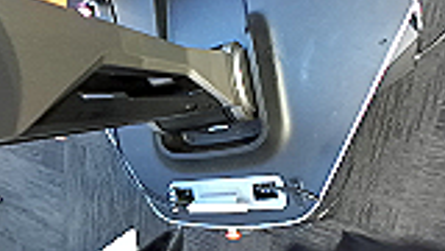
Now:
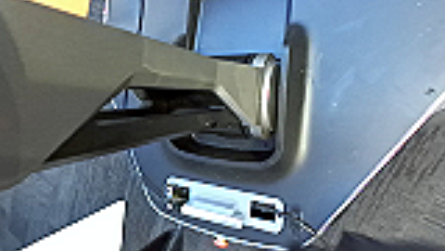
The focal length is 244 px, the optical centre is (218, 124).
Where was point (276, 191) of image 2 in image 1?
[272, 168]
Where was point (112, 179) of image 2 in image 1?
[119, 211]
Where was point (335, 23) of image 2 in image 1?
[287, 4]
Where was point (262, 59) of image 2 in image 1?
[228, 46]
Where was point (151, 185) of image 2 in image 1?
[154, 195]
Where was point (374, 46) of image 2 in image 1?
[325, 15]
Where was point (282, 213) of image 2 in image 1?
[283, 187]
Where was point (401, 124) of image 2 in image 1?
[367, 75]
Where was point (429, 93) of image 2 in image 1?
[383, 43]
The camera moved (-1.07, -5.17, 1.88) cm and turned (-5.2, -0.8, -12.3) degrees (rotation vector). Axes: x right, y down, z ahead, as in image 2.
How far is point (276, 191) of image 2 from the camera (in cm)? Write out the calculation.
Same point in image 1: (272, 168)
Lens distortion: small
Without the rotation = (272, 168) rotated by (5.2, 0.8, 12.3) degrees = (267, 156)
Shift in y = 156 - 191 = -35 px
Pixels from centre = 156 - 124 = 32 px
Depth = (focal length · move down - pixels from centre · move ahead) / shift = (244 · (-5.17) - 32 · 1.88) / (-35) = (-1261.48 - 60.16) / (-35) = -1321.64 / (-35) = 37.8 cm
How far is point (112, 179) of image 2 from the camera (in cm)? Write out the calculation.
Same point in image 1: (119, 211)
Lens distortion: small
Without the rotation = (119, 211) rotated by (5.2, 0.8, 12.3) degrees = (112, 165)
Shift in y = 165 - 179 = -14 px
Pixels from centre = 165 - 124 = 41 px
Depth = (focal length · move down - pixels from centre · move ahead) / shift = (244 · (-5.17) - 41 · 1.88) / (-14) = (-1261.48 - 77.08) / (-14) = -1338.56 / (-14) = 95.6 cm
